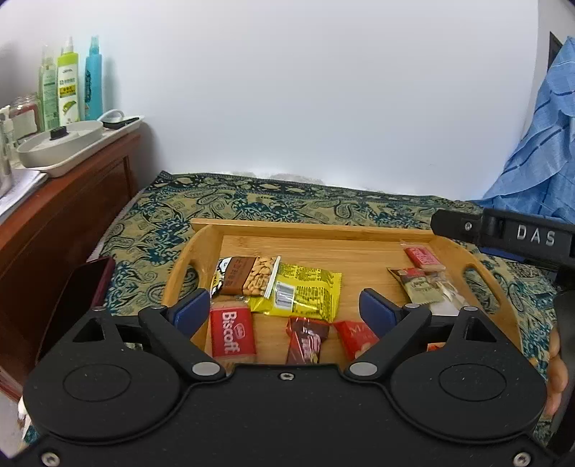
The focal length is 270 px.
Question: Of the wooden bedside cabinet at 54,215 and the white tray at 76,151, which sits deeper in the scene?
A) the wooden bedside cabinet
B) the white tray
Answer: B)

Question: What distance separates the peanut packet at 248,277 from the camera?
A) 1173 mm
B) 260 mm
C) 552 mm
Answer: B)

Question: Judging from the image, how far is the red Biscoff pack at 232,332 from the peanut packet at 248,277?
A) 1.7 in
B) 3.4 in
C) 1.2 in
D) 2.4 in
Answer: D)

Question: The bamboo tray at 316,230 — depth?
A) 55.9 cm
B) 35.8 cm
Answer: B)

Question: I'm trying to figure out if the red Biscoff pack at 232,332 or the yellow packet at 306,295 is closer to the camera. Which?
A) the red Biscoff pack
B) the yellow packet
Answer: A)

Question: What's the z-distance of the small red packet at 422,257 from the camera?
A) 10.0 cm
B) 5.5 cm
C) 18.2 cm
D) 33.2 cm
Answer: D)

